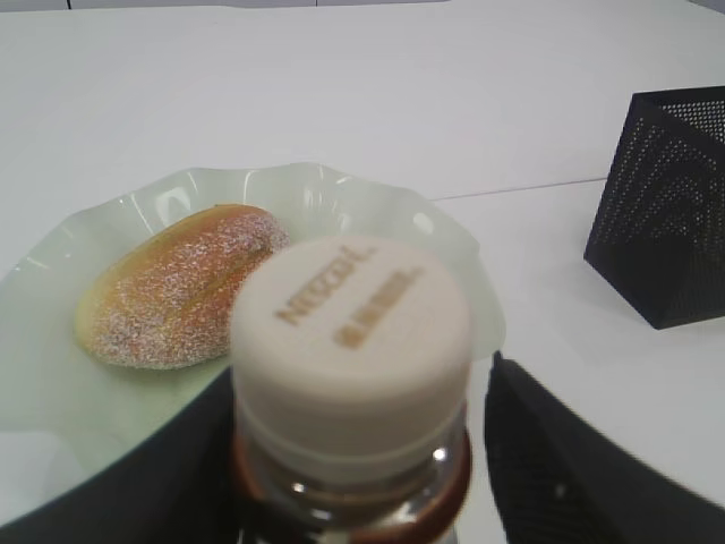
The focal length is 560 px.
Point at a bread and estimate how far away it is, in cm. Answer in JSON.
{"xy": [156, 308], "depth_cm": 24.3}
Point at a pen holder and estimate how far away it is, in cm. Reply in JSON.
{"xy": [655, 244], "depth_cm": 30.3}
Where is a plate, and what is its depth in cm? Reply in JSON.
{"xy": [99, 408], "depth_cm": 23.4}
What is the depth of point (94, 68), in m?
0.632
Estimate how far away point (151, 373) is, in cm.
26.5
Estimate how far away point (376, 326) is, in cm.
6.6
